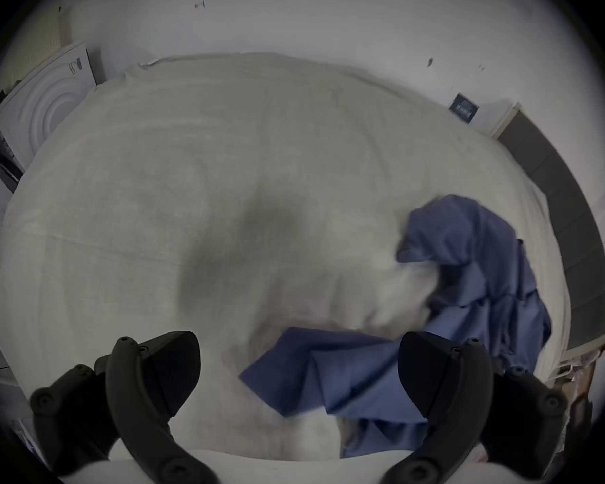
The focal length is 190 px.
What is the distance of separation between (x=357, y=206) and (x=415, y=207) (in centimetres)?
7.8

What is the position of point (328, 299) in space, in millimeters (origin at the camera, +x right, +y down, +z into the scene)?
(18, 40, 131)

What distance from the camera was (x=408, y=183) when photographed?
0.206 meters

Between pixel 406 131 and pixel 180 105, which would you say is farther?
pixel 406 131

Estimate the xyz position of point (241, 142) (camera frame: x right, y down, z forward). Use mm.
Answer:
(-66, -108, 186)

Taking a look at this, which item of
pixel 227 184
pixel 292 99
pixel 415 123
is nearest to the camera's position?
pixel 227 184

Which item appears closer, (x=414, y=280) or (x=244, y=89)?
(x=414, y=280)

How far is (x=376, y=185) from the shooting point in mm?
191

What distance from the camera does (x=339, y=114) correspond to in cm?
25.3

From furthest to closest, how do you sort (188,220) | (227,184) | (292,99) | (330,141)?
(292,99) → (330,141) → (227,184) → (188,220)

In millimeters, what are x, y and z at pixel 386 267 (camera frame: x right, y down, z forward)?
(70, 21, 151)

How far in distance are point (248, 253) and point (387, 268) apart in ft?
0.367

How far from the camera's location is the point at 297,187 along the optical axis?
17.0 centimetres

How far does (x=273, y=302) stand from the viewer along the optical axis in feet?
0.407

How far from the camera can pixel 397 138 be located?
25.6 cm

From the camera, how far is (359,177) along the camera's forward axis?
0.191 m

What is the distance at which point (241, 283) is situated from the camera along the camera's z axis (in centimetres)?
12.6

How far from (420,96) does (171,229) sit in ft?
2.837

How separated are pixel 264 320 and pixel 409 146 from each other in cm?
31.5

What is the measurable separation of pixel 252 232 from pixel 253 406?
126mm

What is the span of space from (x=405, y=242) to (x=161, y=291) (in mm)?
208

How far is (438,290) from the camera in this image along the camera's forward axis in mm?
155

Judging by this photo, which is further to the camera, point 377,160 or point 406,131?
point 406,131
